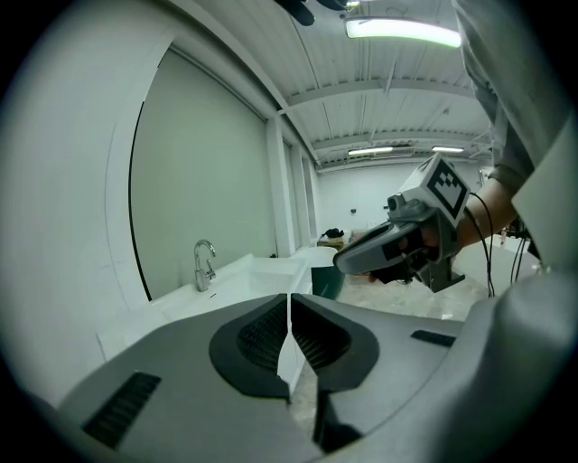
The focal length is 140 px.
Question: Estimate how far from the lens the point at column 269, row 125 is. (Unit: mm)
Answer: 1691 mm.

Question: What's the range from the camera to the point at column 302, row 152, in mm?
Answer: 3017 mm.

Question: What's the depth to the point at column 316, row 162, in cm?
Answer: 407.8 cm.

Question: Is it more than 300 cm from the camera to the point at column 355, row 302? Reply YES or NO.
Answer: NO.

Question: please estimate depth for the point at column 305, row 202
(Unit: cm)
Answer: 274.5 cm.

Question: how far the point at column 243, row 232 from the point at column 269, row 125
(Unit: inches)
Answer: 63.8 in.

